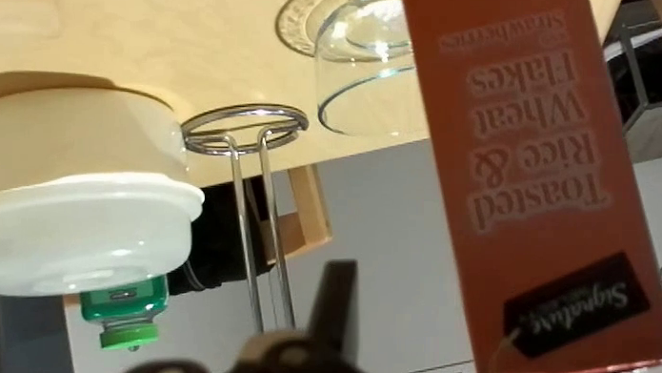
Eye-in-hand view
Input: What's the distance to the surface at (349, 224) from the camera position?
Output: 2.34 meters
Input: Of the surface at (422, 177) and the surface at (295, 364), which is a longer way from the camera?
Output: the surface at (422, 177)
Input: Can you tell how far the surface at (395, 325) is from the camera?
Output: 2.24 meters
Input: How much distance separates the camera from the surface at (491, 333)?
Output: 0.17 meters
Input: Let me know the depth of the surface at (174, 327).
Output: 1.75 meters
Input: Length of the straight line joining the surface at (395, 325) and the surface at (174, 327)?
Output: 0.77 meters
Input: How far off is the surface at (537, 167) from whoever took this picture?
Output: 0.17 meters
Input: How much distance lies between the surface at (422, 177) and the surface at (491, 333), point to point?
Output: 2.17 meters
